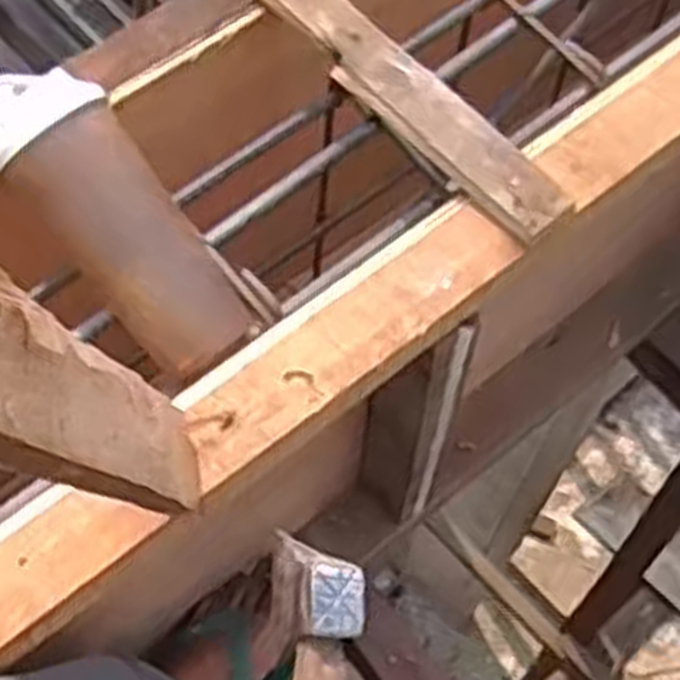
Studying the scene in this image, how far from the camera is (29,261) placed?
82.8 centimetres

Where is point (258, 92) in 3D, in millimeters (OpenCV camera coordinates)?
(-63, -191, 891)

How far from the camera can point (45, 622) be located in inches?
24.14

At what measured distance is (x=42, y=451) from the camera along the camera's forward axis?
402 mm

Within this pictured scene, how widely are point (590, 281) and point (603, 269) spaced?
1.8 cm

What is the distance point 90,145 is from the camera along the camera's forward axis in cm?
70.1

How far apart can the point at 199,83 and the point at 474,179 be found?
225mm

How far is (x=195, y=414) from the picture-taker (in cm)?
66.8

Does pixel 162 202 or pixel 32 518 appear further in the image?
pixel 162 202

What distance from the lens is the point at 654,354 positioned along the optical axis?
1167 mm

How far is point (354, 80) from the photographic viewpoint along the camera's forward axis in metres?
0.78

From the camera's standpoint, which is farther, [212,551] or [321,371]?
[212,551]

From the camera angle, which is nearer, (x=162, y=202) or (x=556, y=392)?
(x=162, y=202)

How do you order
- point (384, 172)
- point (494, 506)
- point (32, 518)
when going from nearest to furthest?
point (32, 518)
point (384, 172)
point (494, 506)

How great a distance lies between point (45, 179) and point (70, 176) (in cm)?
1.6

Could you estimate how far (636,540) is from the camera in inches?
62.41

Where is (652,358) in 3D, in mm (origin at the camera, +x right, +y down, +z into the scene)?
(318, 20, 1173)

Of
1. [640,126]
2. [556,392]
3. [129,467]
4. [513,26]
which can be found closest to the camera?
[129,467]

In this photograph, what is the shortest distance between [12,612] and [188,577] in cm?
32.2

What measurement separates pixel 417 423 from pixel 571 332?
0.32 m

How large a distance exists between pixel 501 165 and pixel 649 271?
45.5cm

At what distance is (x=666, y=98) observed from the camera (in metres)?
0.80

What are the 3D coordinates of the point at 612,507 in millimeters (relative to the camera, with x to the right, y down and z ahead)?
(551, 340, 2312)
